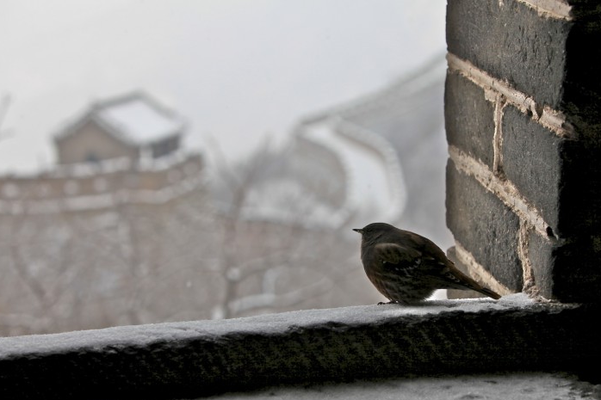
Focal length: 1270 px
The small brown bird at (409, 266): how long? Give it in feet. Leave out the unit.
0.5
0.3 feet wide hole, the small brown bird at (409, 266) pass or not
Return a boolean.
true
